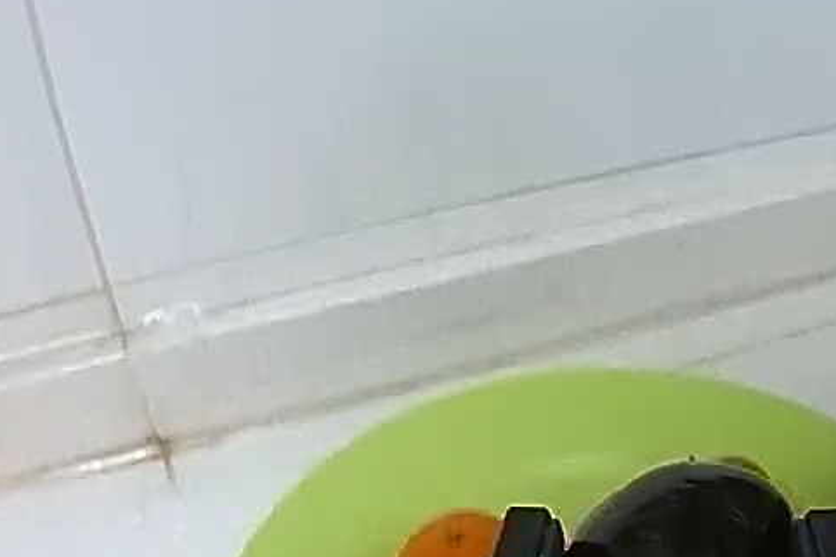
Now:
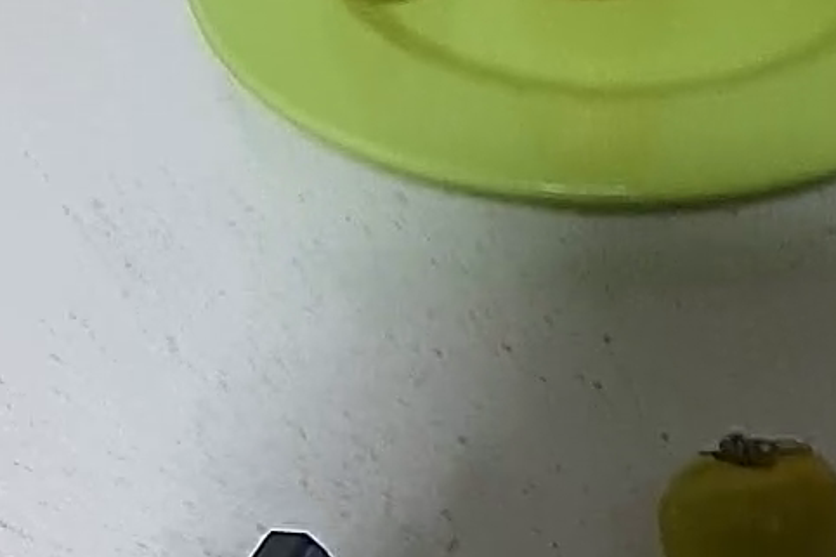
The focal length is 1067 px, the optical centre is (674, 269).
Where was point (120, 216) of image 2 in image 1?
out of view
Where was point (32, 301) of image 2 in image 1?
out of view
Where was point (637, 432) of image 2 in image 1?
out of view
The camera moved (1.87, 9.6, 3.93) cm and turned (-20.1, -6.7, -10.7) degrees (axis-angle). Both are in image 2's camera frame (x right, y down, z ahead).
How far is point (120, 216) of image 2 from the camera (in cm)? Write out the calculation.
Match in image 1: out of view, so can't triangulate
Estimated depth ~ 20.8 cm
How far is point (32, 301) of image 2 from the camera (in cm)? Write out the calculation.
Match in image 1: out of view, so can't triangulate
Estimated depth ~ 19.3 cm
